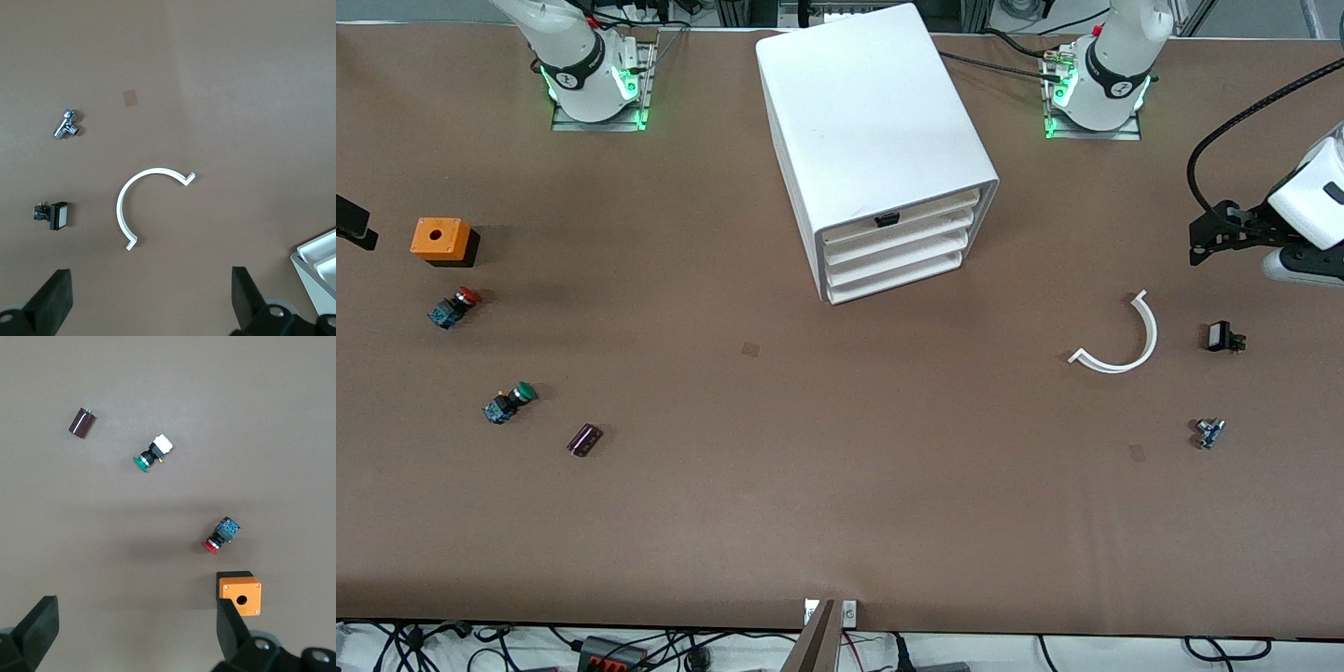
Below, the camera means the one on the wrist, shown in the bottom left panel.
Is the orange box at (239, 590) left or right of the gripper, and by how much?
Probably 17.9 cm right.

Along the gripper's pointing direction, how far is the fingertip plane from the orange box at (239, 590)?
Estimated 36.1 cm.

